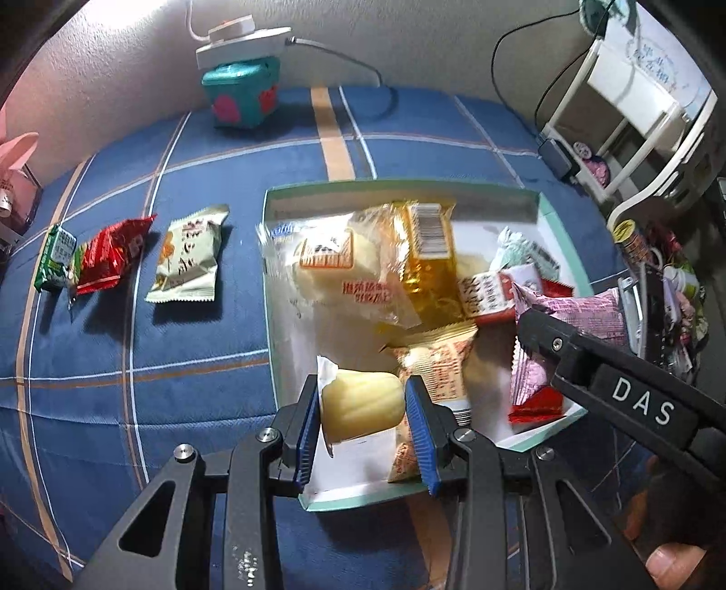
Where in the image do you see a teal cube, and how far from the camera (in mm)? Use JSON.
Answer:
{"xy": [241, 93], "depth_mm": 219}

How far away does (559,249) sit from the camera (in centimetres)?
24.4

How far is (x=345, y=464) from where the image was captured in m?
0.17

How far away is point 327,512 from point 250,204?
0.26 meters

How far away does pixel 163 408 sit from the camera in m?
0.16

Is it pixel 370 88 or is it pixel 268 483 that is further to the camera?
pixel 370 88

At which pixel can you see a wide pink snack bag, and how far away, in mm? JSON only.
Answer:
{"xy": [586, 309], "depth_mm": 111}

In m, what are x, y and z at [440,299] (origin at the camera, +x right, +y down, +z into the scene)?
(0.050, -0.008, 0.173)

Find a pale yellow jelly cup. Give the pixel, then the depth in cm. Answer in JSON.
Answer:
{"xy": [361, 402], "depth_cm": 10.9}

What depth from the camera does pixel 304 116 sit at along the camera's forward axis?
28.8cm

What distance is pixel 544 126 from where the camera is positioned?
1.407ft

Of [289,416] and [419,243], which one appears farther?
[419,243]

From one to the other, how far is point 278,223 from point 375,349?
10.9cm

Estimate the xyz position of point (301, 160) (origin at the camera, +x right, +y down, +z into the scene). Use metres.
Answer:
(-0.063, -0.157, 0.255)

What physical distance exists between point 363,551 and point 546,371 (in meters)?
0.17

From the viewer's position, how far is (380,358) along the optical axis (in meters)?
0.20

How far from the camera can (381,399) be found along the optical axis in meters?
0.11

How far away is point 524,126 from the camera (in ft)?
1.23

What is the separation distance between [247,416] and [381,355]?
10.4cm

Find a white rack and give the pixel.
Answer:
[635, 114]

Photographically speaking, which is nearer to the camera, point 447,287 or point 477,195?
point 447,287
